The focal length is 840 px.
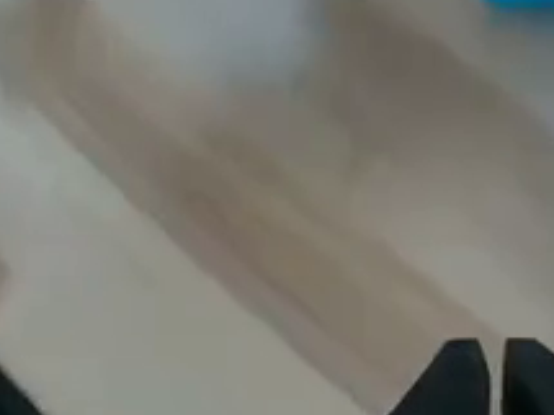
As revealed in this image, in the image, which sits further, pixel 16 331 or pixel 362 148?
pixel 16 331

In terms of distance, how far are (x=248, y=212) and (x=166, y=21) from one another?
0.057 meters

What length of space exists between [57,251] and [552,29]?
0.478 feet

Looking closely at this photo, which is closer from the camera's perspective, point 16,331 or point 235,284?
point 235,284

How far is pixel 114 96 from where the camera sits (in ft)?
0.780

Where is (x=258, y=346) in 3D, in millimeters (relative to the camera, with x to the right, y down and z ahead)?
(-4, 34, 207)

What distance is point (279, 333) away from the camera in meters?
0.205

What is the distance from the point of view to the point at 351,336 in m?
0.194

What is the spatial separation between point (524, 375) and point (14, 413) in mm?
191

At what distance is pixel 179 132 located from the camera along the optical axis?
0.225 m

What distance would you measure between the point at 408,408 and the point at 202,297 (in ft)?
0.460

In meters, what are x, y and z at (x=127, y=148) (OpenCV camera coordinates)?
(-0.038, -0.016, 0.234)

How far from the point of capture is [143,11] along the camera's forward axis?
0.770ft

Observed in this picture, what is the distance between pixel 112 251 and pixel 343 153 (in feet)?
0.237

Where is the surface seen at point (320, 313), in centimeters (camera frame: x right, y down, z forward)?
(1.1, 2.5, 19.9)

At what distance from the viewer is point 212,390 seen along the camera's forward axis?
8.40 inches

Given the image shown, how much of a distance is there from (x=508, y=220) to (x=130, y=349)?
107 mm

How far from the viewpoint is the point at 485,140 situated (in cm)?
18.1

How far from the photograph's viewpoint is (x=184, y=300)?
8.67 inches

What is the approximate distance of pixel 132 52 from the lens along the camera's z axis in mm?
236
